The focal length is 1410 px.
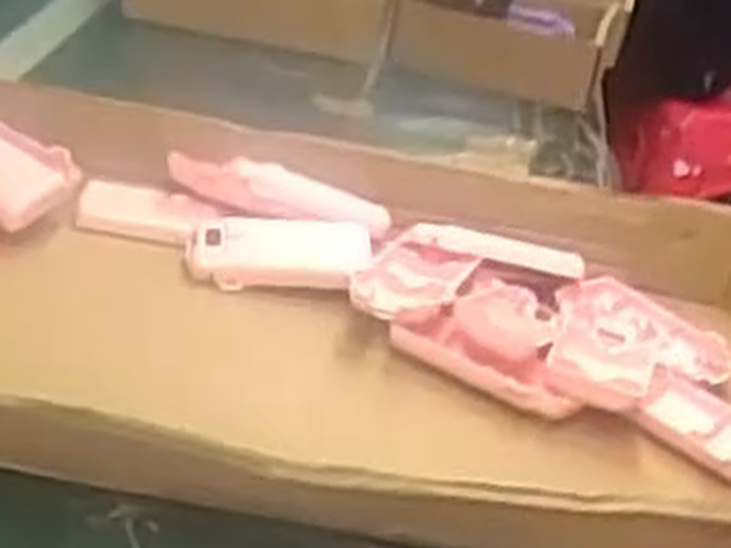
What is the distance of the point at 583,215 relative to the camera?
2.649 ft

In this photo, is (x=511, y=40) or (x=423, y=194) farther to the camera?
(x=511, y=40)

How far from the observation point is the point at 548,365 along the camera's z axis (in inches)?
25.84

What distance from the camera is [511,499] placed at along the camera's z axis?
0.527m

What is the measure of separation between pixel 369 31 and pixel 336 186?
1.395ft

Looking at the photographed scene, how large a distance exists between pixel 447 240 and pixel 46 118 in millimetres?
237

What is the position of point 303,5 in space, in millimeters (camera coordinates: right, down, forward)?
(-52, -223, 1176)

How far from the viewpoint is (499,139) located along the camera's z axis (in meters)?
1.022

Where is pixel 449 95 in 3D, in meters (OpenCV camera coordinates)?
(0.063, -0.135, 1.079)

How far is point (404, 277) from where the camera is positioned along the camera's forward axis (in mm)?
719

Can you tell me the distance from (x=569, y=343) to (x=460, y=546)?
16.3cm

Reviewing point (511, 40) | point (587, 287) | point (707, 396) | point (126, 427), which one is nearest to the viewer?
point (126, 427)

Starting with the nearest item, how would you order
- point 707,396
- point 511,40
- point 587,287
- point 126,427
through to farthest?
point 126,427, point 707,396, point 587,287, point 511,40

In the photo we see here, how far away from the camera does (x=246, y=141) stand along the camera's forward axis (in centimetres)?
79.1

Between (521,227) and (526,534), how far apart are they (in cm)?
30.1

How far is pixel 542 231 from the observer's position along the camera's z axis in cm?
81.4

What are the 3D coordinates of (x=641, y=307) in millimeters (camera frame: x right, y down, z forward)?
(143, 18, 752)

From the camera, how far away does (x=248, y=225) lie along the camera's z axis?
74.0 centimetres

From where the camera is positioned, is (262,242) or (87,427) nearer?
(87,427)

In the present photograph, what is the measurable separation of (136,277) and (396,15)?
469 millimetres

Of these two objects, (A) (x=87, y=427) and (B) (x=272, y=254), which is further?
(B) (x=272, y=254)

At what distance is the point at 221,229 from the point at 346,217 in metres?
0.072

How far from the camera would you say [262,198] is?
761mm
